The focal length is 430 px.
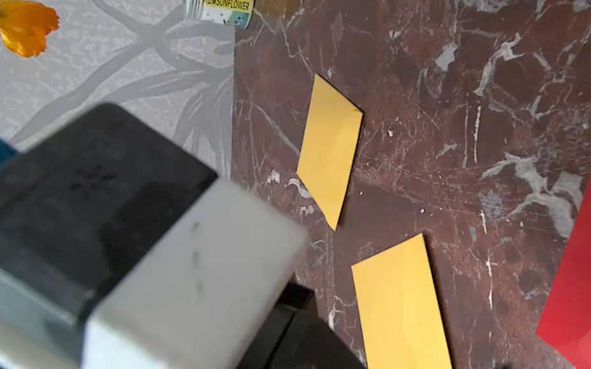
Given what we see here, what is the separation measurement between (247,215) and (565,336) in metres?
0.182

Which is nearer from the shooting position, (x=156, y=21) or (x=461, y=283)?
(x=461, y=283)

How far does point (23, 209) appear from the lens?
72 millimetres

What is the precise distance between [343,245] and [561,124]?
9.69 inches

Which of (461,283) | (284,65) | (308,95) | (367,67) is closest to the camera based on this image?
(461,283)

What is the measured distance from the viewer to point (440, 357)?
0.276 metres

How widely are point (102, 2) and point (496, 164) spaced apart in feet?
2.322

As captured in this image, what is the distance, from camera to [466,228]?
0.251 m

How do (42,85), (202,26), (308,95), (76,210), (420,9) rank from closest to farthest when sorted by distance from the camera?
(76,210)
(420,9)
(308,95)
(42,85)
(202,26)

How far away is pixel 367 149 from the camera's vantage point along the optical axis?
1.177 ft

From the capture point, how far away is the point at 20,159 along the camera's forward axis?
0.250 ft

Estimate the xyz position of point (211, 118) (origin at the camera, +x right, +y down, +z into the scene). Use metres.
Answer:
(-0.139, -0.112, 0.815)

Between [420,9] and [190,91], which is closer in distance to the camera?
[420,9]

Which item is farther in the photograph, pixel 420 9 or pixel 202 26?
pixel 202 26

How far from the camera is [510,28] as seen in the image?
212 millimetres

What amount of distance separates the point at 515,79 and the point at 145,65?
0.677 metres

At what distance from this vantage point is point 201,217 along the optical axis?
0.078 m

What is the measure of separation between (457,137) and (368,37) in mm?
139

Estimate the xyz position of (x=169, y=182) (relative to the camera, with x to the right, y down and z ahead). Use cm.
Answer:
(-2.0, -0.1, 8.0)

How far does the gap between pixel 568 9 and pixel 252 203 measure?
188 millimetres

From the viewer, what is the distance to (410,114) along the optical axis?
302mm

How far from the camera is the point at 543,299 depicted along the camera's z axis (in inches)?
7.93

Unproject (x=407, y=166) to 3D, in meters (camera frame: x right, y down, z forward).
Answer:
(0.083, -0.012, 0.308)
